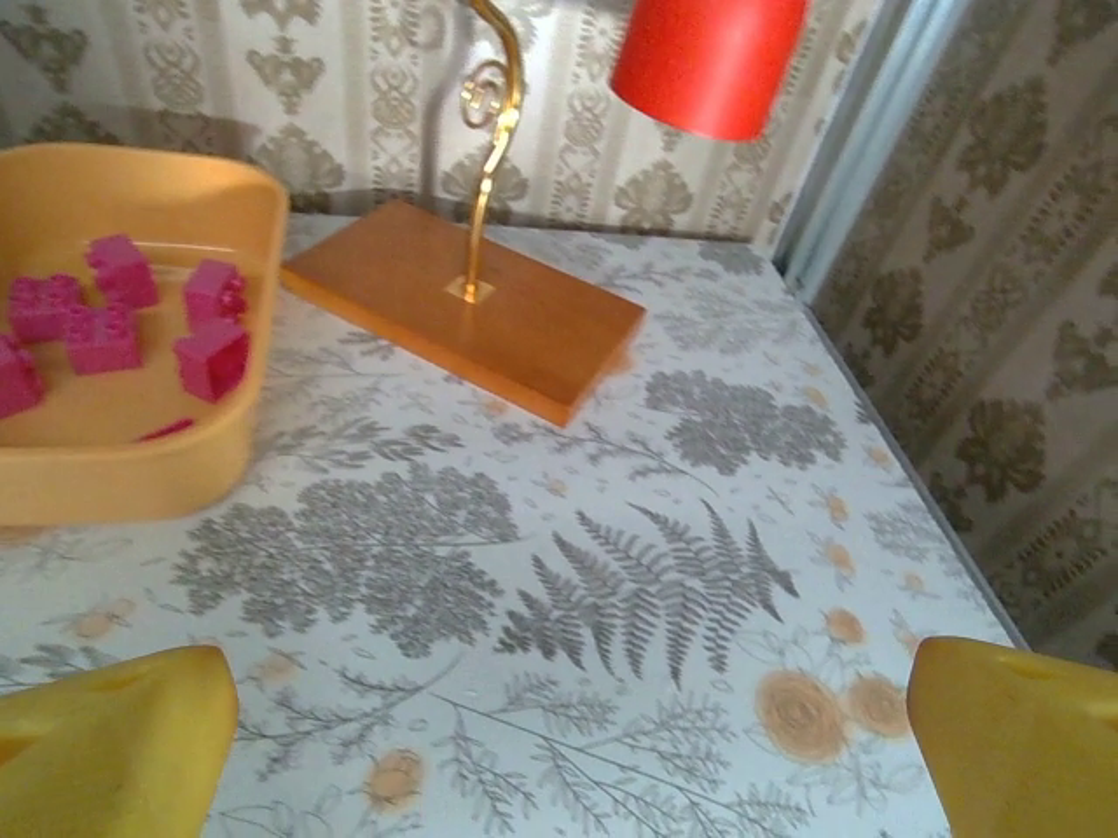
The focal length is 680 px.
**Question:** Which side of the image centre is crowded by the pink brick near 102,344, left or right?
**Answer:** left

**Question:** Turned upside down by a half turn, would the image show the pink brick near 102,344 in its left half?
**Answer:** no

